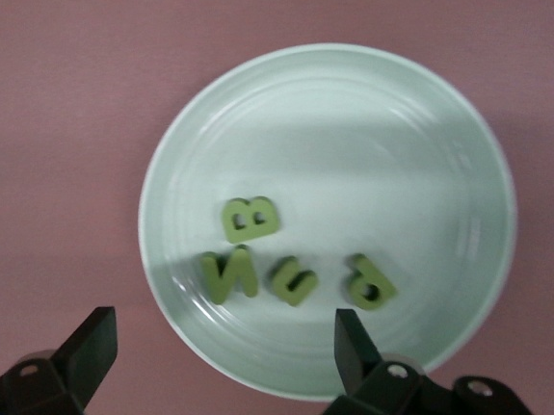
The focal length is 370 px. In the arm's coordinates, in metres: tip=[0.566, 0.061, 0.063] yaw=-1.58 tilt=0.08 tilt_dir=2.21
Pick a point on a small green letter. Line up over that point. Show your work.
Small green letter: pixel (250, 220)
Spot straight below the gripper: (238, 277)
Gap right in the image ≈ 0.008 m
Gap up in the image ≈ 0.035 m
Image right, in the arm's axes = (cos(yaw), sin(yaw)) = (cos(-1.58), sin(-1.58)) = (-0.009, -1.000)
Image up, in the arm's axes = (-sin(yaw), cos(yaw)) = (1.000, -0.009)
Move = gap right × image right + gap up × image up = 0.008 × (-0.009, -1.000) + 0.035 × (1.000, -0.009) = (0.035, -0.008) m
Goal = tip + move = (0.566, 0.061) + (0.035, -0.008) = (0.601, 0.053) m
Distance to move = √(0.035² + (-0.008)²) = 0.036 m
Lined up already (within 0.02 m)? 0.036 ≥ 0.02, so no
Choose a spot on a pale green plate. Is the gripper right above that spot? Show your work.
Pale green plate: pixel (377, 164)
Spot straight below the gripper: (238, 277)
Gap right in the image ≈ 0.081 m
Gap up in the image ≈ 0.067 m
Image right, in the arm's axes = (cos(yaw), sin(yaw)) = (cos(-1.58), sin(-1.58)) = (-0.009, -1.000)
Image up, in the arm's axes = (-sin(yaw), cos(yaw)) = (1.000, -0.009)
Move = gap right × image right + gap up × image up = 0.081 × (-0.009, -1.000) + 0.067 × (1.000, -0.009) = (0.066, -0.082) m
Goal = tip + move = (0.566, 0.061) + (0.066, -0.082) = (0.632, -0.021) m
Distance to move = √(0.066² + (-0.082)²) = 0.105 m
Lined up (within 0.02 m)? 0.105 ≥ 0.02, so no
